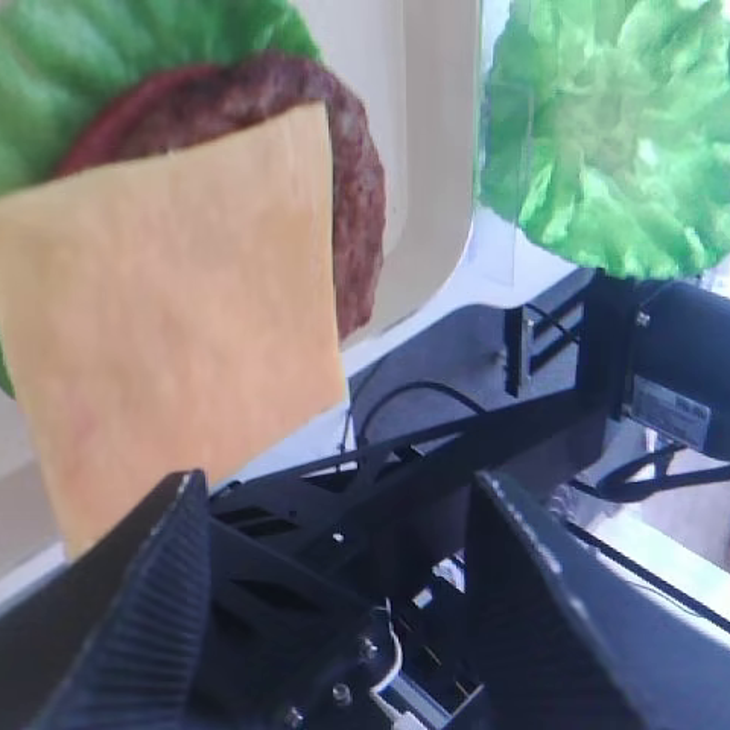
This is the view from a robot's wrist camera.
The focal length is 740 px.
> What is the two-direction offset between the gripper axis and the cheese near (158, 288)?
left: 0.038 metres, then up: 0.021 metres
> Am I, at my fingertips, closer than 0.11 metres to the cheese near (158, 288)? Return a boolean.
true
